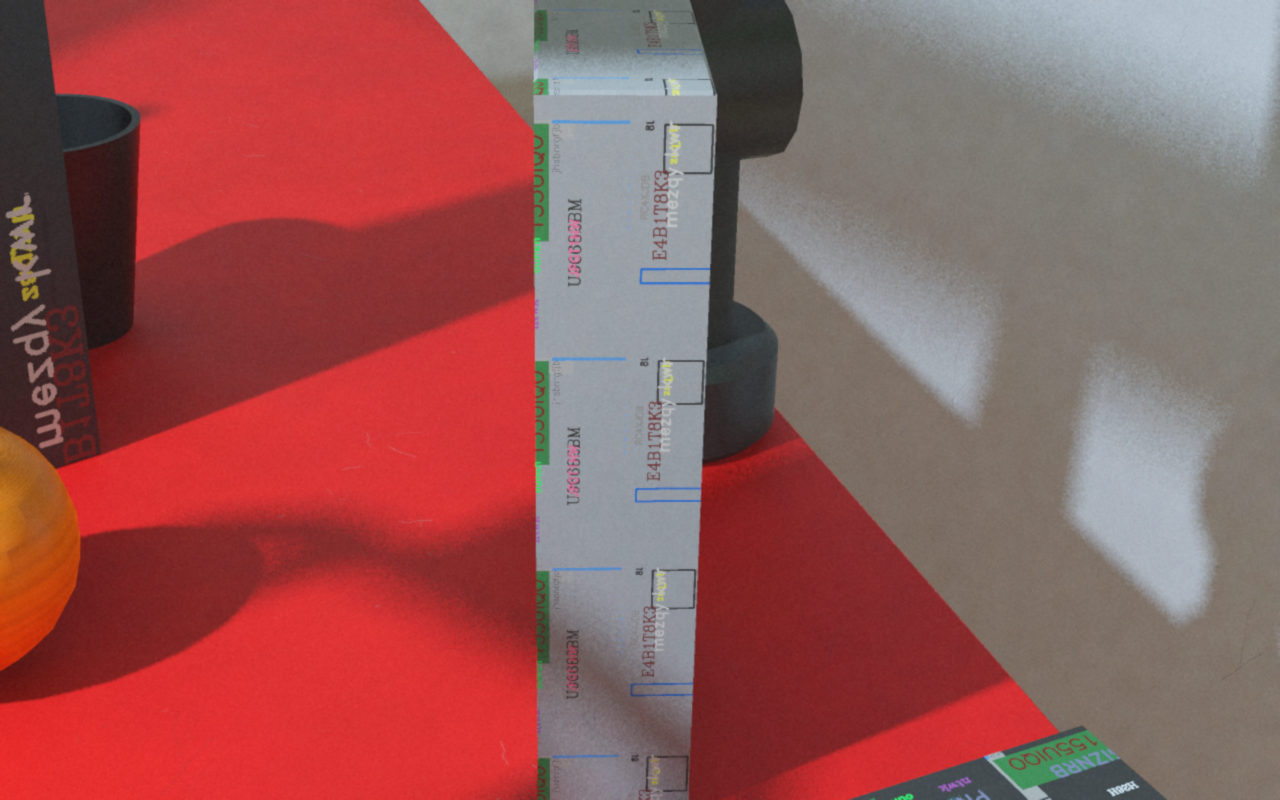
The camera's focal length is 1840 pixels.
Now determine: the spot at <633, 206> or the spot at <19, 259>, which is farther from the camera?
the spot at <19, 259>

Which is closer: the spot at <1063, 116>, the spot at <76, 318>?
the spot at <76, 318>

camera to the spot at <732, 397> distance pls
59 cm

How far from the camera would you say the spot at <670, 514> is?
41 cm

How much distance separates the camera from the spot at <664, 319>?
39 cm

Can you measure the spot at <76, 318> to the spot at <633, 206>?
27 cm

